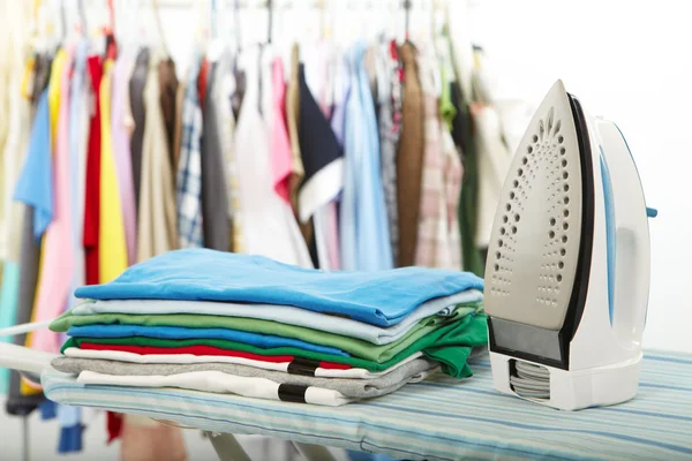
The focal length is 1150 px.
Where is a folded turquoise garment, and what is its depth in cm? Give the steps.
Pixel: (283, 284)
Edges: (82, 287), (480, 287)
Apparent size = 480 - 82 = 398 px
Physical size ≈ 35.5 cm
Depth = focal length · physical size / apparent size = 1150 · 35.5 / 398 = 102.6 cm
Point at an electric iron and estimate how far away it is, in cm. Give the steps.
Pixel: (568, 263)
Edges: (561, 81), (565, 408)
Apparent size = √((565 - 561)² + (408 - 81)²) = 327 px
Physical size ≈ 26.8 cm
Depth = focal length · physical size / apparent size = 1150 · 26.8 / 327 = 94.3 cm
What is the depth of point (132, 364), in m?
1.010
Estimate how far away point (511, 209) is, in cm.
96.3
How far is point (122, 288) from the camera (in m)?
1.027
